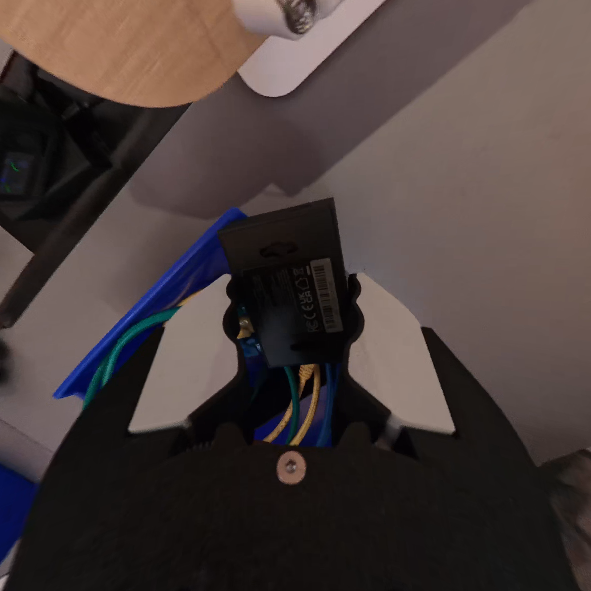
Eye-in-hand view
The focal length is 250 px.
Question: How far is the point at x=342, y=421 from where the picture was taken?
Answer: approximately 232 mm

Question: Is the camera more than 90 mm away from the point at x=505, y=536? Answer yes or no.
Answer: no

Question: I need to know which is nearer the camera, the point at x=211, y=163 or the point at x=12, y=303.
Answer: the point at x=211, y=163

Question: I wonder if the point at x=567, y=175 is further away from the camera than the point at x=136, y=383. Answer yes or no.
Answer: yes

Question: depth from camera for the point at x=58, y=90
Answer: approximately 199 mm

